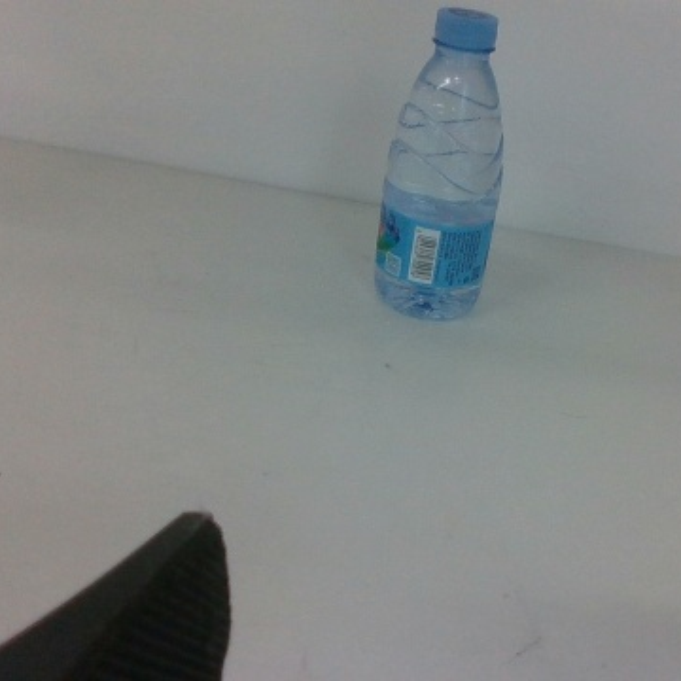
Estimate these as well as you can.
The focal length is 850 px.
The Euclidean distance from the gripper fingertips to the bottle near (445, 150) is 353 millimetres.
